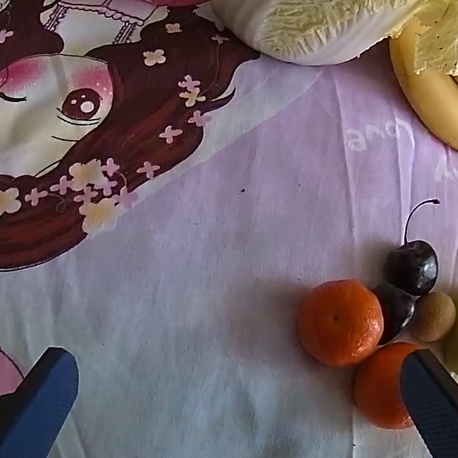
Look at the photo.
Seen from the wrist camera, is moving the orange at pixel [338, 320] toward the cartoon-printed pink cloth at pixel [9, 139] a move to the right or to the left? left
in the picture, is the cartoon-printed pink cloth at pixel [9, 139] down or up relative to the orange at pixel [338, 320]? up
I need to know whether the orange at pixel [338, 320] is narrow enough for fingers that open to 2 cm. Is it? no
